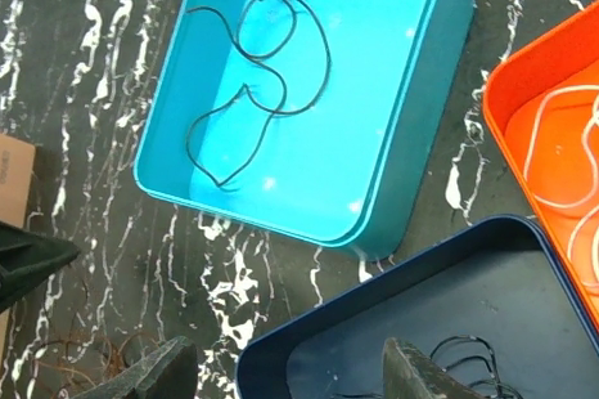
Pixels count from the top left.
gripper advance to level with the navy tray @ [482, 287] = 11.5 centimetres
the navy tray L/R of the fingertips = Right
